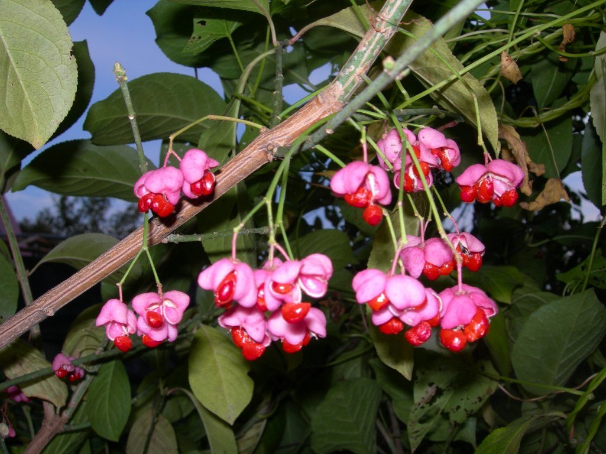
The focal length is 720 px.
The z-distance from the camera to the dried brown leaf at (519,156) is 9 inches.
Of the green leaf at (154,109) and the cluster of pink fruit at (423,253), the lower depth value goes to the cluster of pink fruit.
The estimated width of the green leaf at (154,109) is 1 inch.
